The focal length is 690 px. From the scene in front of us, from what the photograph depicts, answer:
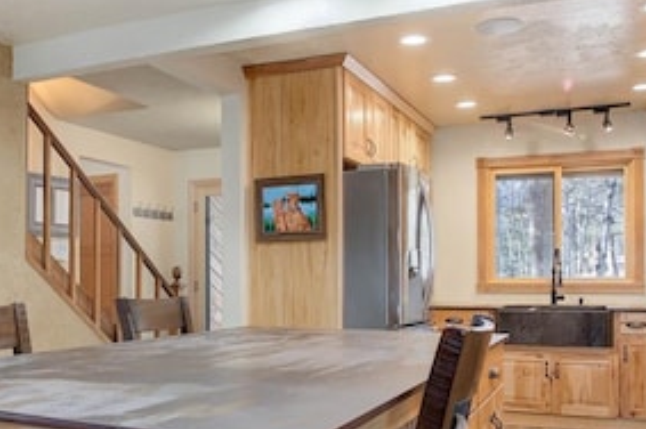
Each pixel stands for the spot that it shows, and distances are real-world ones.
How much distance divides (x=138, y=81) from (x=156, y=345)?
3.05 metres

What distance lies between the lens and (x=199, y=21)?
11.6 feet

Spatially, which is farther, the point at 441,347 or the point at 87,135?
the point at 87,135

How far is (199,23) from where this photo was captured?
3.53 metres

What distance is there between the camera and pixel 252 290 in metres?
4.40

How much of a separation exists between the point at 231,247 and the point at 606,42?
2502 millimetres

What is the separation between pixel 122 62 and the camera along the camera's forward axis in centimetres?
374

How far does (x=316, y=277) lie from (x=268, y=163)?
799mm

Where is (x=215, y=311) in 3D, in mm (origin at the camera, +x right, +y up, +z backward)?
(-1151, -1044, -7156)

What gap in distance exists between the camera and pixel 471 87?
5.07 metres

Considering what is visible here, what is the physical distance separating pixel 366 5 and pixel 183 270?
14.6ft

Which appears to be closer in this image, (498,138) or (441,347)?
(441,347)

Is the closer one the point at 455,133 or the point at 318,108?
the point at 318,108

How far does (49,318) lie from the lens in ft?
13.1

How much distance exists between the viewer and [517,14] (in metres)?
3.71

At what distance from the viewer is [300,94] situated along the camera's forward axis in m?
4.37

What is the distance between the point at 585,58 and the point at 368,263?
183cm

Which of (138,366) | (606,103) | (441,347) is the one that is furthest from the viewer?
(606,103)

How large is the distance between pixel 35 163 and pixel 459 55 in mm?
3677

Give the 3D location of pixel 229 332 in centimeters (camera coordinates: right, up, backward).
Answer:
(-38, -47, -267)

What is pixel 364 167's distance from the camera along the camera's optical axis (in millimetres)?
4366

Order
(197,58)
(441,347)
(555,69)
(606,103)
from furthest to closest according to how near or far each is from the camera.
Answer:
(606,103) > (555,69) > (197,58) > (441,347)

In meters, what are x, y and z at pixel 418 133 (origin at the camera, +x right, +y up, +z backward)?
(0.79, 0.66, -5.96)
